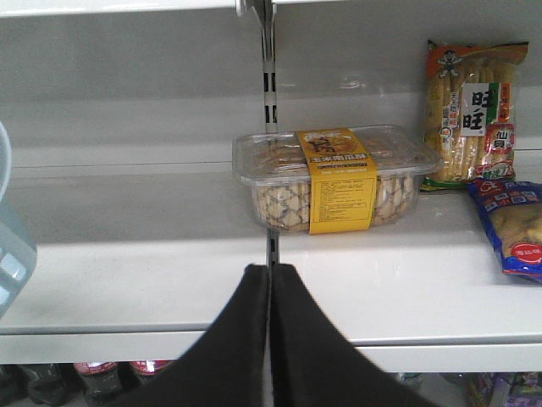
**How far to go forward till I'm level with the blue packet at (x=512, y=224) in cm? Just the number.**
30.8

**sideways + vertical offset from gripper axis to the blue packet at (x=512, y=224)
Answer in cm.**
26.0 to the right; 12.7 down

